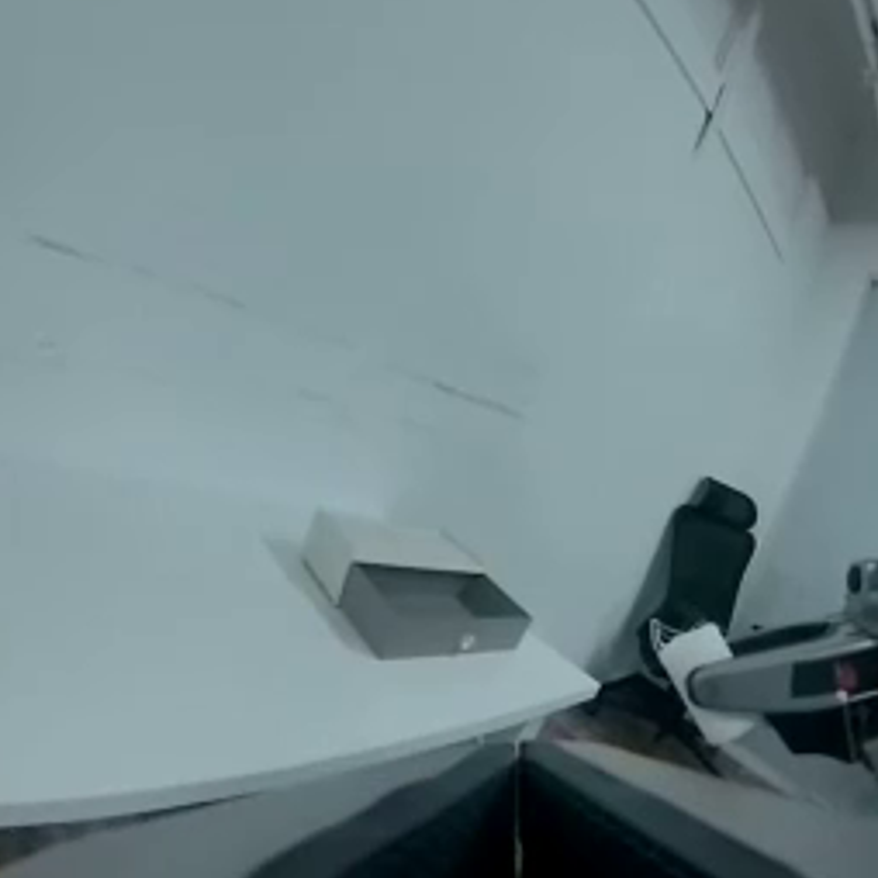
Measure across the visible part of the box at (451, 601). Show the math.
Real span ≈ 29.3 cm
Edge pixels: (314, 576), (528, 616)
Span in pixels = √((528 − 314)² + (616 − 576)²) = 218 px
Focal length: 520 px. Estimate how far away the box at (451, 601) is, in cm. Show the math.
Depth = focal length × real span / span in pixels = 520 × 29.3 / 218 = 69.9 cm
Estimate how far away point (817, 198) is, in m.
2.04
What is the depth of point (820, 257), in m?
2.29
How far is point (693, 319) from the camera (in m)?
1.62
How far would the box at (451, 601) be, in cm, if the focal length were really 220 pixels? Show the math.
Depth = focal length × real span / span in pixels = 220 × 29.3 / 218 = 29.6 cm
